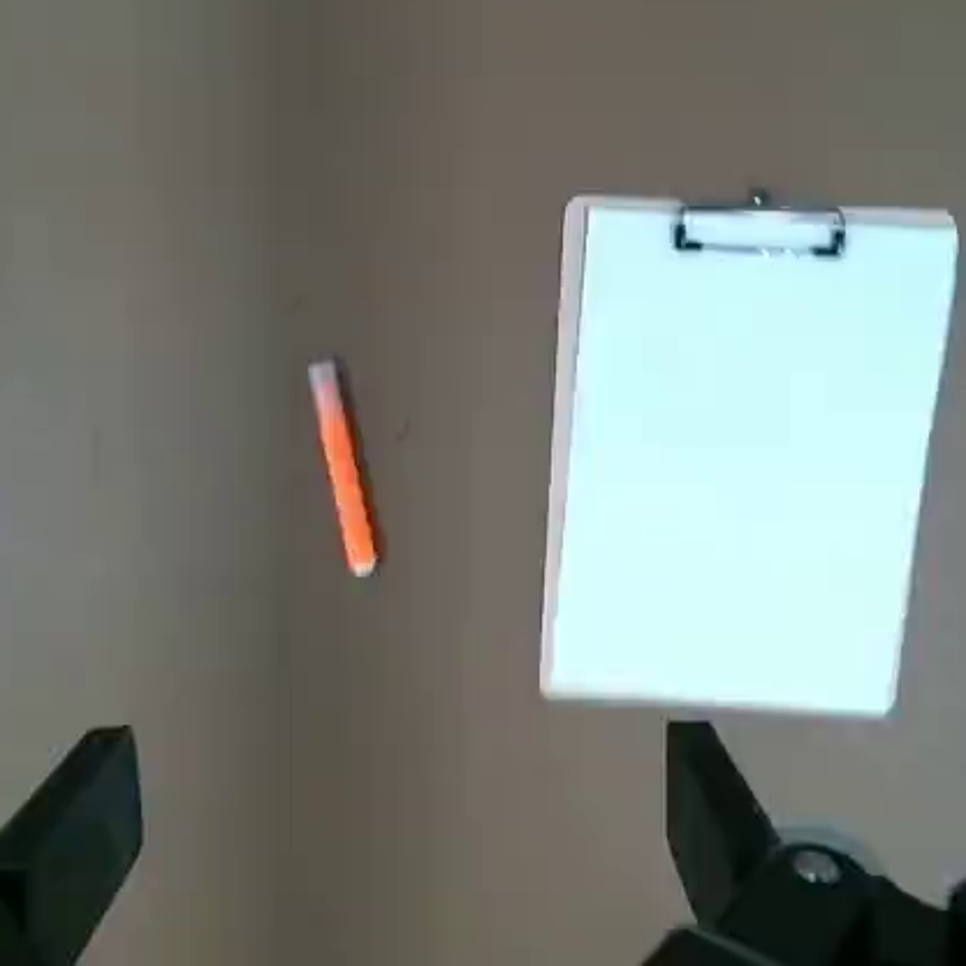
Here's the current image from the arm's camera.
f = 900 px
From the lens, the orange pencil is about 0.545 meters away.
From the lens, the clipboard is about 0.527 meters away.
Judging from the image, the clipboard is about 0.314 meters long.
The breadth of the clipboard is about 0.222 meters.
